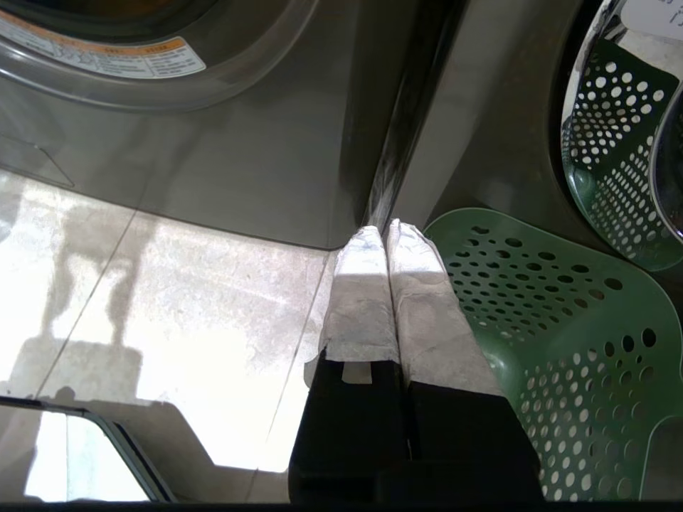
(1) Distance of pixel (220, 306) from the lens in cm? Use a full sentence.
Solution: Looking through the camera, pixel (220, 306) is about 73.8 centimeters away.
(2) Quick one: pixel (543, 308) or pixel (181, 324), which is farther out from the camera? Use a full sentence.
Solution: Of the two, pixel (181, 324) and pixel (543, 308), the farther is pixel (181, 324).
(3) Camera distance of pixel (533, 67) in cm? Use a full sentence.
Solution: Pixel (533, 67) is at a depth of 32.5 centimeters.
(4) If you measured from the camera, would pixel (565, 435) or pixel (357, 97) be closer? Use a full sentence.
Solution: Between pixel (565, 435) and pixel (357, 97), the one more in the foreground is pixel (357, 97).
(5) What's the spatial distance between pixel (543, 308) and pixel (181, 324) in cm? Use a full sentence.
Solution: Pixel (181, 324) lies at a distance from pixel (543, 308) of about 53.3 centimeters.
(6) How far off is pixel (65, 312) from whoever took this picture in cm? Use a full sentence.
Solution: The depth at pixel (65, 312) is 71.4 centimeters.
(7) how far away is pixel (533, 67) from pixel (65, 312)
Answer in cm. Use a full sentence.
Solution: The 3D distance between pixel (65, 312) and pixel (533, 67) comes to 72.2 centimeters.
